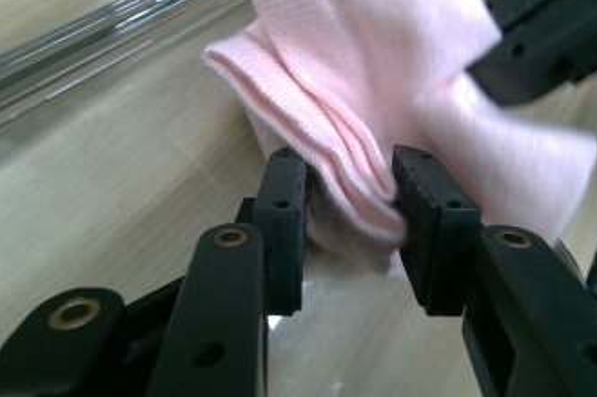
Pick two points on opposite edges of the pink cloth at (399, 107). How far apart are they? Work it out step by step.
Real size: about 5.1 cm
Opposite edges: (316, 171), (498, 33)
Apparent size = sqrt((498 - 316)^2 + (171 - 33)^2) = 228 px
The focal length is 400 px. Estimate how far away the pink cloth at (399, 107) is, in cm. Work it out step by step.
Distance from the camera = focal length * real size / apparent size = 400 * 5.1 / 228 = 8.9 cm
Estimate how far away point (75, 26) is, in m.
0.11
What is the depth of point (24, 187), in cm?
9.6
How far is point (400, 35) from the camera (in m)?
0.09
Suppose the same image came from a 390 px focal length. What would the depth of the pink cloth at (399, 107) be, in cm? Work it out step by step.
Distance from the camera = focal length * real size / apparent size = 390 * 5.1 / 228 = 8.7 cm
